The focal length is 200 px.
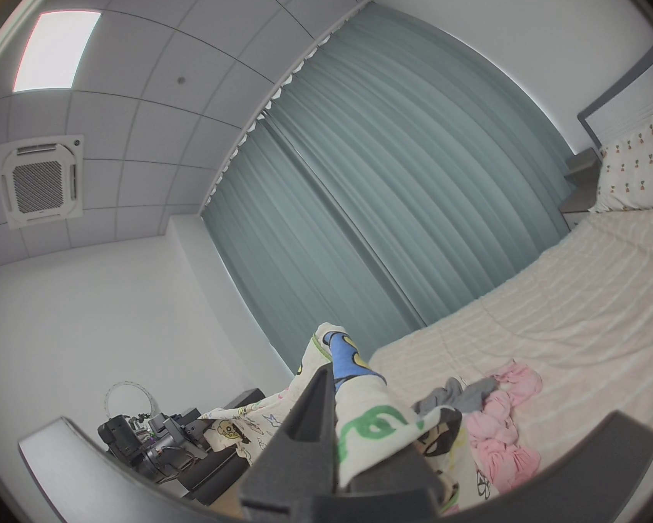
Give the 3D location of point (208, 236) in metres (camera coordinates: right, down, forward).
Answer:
(-1.627, -0.347, 2.496)

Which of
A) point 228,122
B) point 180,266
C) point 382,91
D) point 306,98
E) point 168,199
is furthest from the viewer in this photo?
point 180,266

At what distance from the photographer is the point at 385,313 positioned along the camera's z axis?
4.961 ft

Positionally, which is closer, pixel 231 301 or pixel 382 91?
pixel 382 91

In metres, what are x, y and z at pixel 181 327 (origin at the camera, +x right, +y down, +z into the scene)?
(-1.689, 0.757, 1.960)

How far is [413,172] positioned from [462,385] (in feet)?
4.179

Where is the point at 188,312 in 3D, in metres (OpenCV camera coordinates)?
(-1.687, 0.618, 2.101)

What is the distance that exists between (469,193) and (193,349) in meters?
2.963

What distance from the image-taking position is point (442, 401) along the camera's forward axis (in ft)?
1.502

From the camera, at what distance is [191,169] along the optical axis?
1.893 meters

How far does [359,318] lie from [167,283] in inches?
91.63

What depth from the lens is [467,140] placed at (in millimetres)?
1017

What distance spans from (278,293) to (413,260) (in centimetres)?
136.8

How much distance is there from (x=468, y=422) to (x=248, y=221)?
7.454 ft

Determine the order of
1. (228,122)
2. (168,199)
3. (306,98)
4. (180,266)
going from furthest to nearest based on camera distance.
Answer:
(180,266), (168,199), (228,122), (306,98)

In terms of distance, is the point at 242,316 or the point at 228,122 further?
the point at 242,316

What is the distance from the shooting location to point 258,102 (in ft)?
5.548

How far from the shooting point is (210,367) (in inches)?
75.85

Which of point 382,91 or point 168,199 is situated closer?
point 382,91

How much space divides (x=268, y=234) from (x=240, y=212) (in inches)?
20.18

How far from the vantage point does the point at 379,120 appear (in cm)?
127.3

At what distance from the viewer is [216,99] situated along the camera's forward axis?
138.7 centimetres

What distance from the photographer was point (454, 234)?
1181mm
